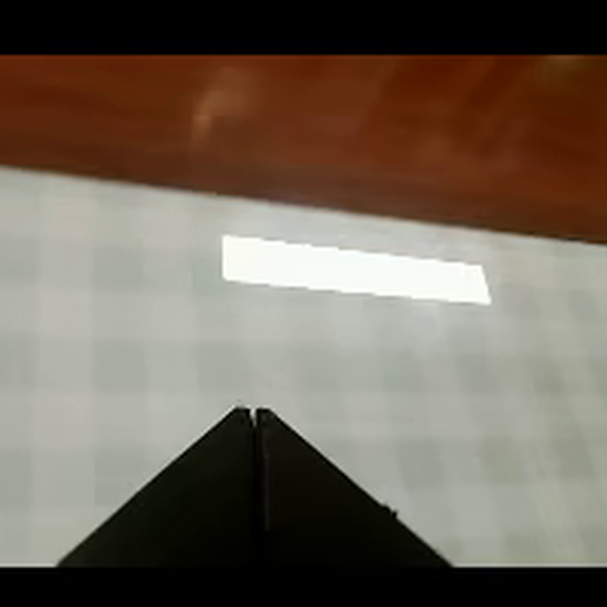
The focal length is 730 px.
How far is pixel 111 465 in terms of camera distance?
1.569 ft

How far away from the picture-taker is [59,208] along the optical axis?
0.545m

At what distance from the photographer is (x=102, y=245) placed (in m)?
0.545

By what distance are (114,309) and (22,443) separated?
0.115 metres

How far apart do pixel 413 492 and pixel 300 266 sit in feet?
0.662

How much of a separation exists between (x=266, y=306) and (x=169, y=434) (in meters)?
0.133

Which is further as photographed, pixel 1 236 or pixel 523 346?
pixel 523 346

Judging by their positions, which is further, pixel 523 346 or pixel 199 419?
pixel 523 346

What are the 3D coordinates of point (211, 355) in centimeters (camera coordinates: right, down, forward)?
(-6.8, 3.9, 54.4)

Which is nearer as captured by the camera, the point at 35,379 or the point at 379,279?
the point at 35,379

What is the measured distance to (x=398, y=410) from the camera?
1.913ft

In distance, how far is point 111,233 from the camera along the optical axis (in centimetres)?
55.4

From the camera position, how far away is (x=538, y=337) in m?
0.689

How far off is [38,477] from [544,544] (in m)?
0.389

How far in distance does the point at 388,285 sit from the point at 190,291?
183mm

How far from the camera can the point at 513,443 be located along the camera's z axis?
0.614 metres

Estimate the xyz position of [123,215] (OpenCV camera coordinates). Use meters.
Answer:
(-0.141, -0.069, 0.569)

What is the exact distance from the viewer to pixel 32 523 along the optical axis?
17.37 inches

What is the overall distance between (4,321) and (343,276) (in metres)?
0.277

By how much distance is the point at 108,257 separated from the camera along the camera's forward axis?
54.1 cm

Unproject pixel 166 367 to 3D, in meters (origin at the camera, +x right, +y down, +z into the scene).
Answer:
(-0.100, 0.047, 0.527)
